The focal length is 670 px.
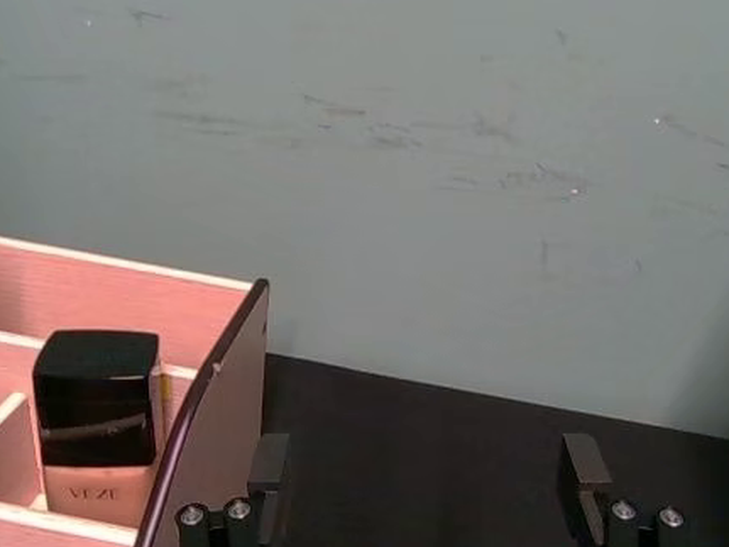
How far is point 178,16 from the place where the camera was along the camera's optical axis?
1.307ft

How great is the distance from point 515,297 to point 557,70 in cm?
15.3

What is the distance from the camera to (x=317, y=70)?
1.311ft

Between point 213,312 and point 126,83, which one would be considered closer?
point 213,312

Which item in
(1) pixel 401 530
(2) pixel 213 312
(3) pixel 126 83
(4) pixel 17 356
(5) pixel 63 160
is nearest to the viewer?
(4) pixel 17 356

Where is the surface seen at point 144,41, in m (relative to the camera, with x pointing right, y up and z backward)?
(-0.135, 0.143, -0.409)

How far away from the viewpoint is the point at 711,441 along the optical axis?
17.35 inches

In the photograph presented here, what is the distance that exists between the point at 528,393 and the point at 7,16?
42.8 cm

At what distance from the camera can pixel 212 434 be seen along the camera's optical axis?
0.256 m

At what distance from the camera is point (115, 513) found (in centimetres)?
24.8

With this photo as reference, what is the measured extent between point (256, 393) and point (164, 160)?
0.199 meters

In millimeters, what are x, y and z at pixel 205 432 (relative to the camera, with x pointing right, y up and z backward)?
(-58, -58, -248)

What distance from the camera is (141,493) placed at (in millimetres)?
247

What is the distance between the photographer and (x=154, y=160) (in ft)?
1.463

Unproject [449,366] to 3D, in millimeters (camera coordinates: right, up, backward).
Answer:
(62, -67, -485)

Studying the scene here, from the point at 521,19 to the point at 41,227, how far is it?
35.9cm

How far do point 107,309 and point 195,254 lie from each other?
161 mm

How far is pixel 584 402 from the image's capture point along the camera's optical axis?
1.577ft

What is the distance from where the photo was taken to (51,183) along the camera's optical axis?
1.535 feet

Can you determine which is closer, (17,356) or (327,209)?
(17,356)

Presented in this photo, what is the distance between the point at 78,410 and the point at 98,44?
0.274 metres

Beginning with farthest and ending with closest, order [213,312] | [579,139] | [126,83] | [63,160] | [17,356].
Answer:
[63,160]
[126,83]
[579,139]
[213,312]
[17,356]

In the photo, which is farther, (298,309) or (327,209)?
(298,309)
